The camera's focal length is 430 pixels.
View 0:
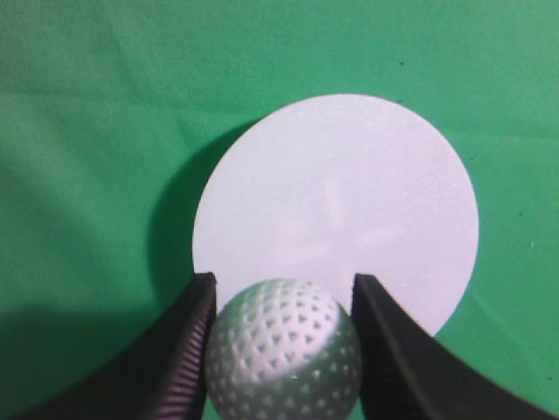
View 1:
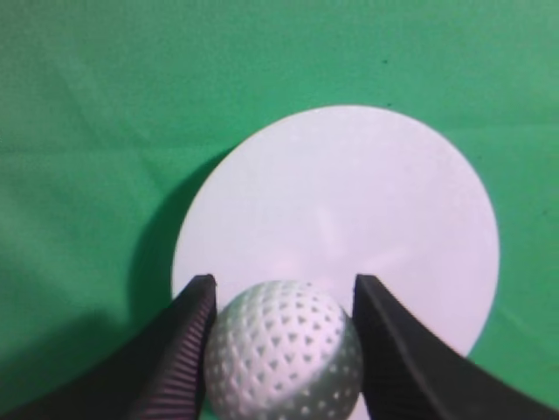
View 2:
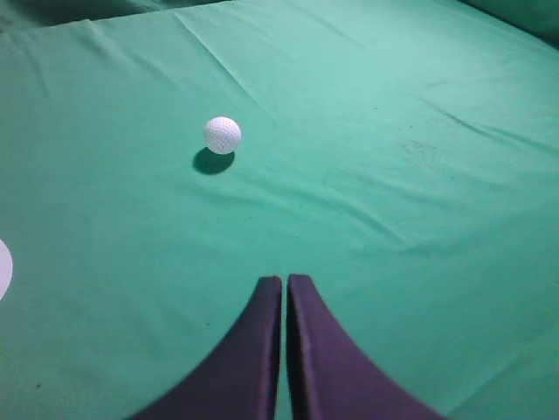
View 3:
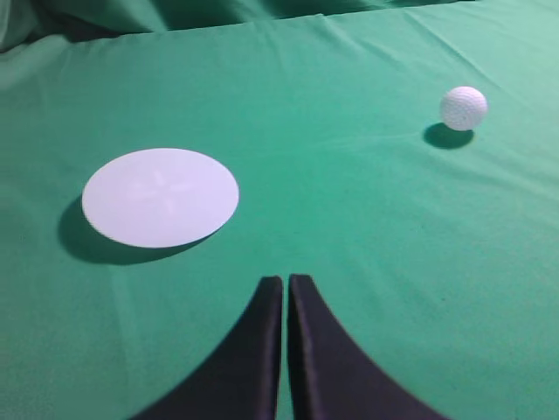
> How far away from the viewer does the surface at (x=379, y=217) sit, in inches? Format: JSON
{"value_in": 12.7}
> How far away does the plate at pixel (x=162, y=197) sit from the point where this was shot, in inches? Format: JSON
{"value_in": 13.3}
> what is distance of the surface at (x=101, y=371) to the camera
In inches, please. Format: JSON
{"value_in": 9.3}
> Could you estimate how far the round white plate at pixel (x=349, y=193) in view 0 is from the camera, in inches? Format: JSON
{"value_in": 7.0}
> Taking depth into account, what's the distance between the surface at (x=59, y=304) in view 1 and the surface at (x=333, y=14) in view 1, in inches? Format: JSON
{"value_in": 5.9}
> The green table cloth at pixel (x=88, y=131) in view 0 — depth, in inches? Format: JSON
{"value_in": 7.1}
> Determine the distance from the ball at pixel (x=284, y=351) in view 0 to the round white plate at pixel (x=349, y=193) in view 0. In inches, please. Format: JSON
{"value_in": 3.8}
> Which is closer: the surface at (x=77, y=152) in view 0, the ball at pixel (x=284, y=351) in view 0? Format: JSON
{"value": "ball at pixel (x=284, y=351) in view 0"}
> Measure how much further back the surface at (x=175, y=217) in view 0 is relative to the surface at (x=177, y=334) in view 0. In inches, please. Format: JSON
{"value_in": 3.9}
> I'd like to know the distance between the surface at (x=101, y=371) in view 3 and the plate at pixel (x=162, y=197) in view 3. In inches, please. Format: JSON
{"value_in": 5.5}
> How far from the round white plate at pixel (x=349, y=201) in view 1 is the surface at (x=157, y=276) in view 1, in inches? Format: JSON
{"value_in": 3.1}
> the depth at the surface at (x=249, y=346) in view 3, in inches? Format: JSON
{"value_in": 3.2}
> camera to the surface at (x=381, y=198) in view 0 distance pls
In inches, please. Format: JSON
{"value_in": 7.0}
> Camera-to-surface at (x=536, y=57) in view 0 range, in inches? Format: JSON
{"value_in": 7.0}
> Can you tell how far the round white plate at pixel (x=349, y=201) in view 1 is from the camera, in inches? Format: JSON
{"value_in": 6.1}
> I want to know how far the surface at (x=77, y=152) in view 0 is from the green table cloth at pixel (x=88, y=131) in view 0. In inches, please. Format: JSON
{"value_in": 0.4}
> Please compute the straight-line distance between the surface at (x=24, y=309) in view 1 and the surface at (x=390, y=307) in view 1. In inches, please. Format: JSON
{"value_in": 5.6}
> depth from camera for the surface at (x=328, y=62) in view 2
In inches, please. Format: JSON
{"value_in": 25.0}
